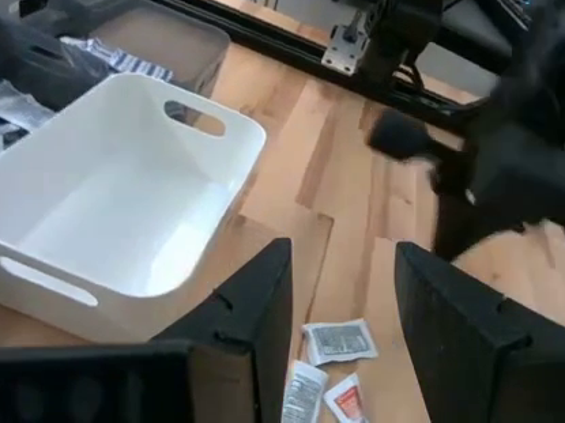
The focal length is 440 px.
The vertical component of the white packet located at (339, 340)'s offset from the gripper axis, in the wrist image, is one hundred seventy-five millimetres down.
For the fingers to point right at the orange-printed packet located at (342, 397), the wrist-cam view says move down.
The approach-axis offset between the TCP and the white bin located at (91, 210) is two hundred twenty-six millimetres.
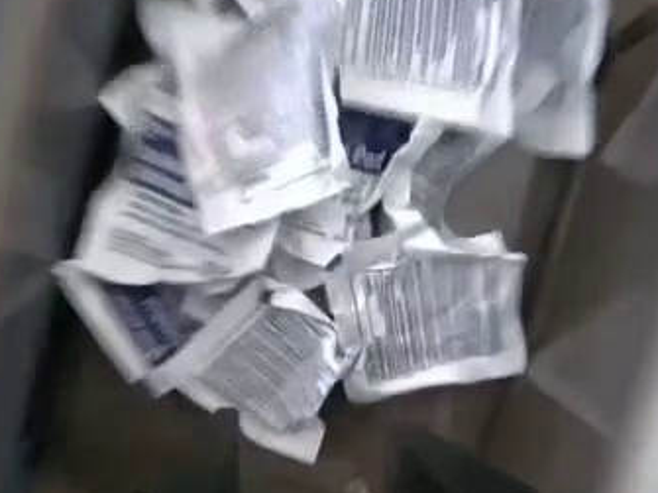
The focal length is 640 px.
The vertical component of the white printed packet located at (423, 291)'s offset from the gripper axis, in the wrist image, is ten millimetres up.
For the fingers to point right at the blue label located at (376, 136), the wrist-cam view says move up.
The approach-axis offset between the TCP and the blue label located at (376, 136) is fifty-six millimetres.
